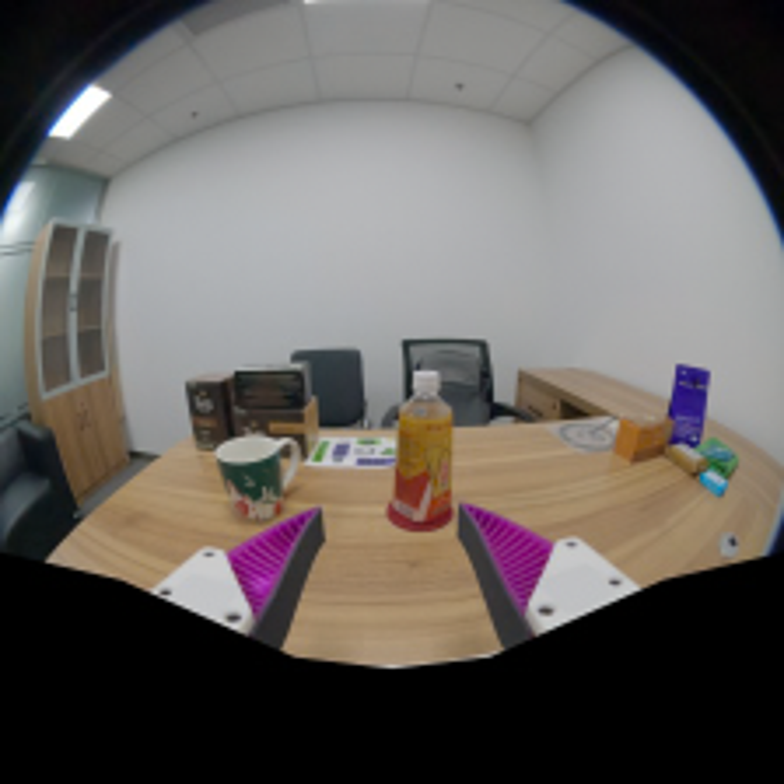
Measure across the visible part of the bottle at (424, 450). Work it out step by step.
Actual size ≈ 5.8 cm
Opposite edges: (397, 447), (449, 453)
Size in the image = √((449 - 397)² + (453 - 447)²) = 52 px
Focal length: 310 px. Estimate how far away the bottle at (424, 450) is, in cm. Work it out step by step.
Depth = focal length · actual size / size in the image = 310 · 5.8 / 52 = 34.6 cm
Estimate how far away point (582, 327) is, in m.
1.456
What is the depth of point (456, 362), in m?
1.299
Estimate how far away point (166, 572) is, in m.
0.215
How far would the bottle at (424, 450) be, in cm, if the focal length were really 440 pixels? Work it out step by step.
Depth = focal length · actual size / size in the image = 440 · 5.8 / 52 = 49.1 cm
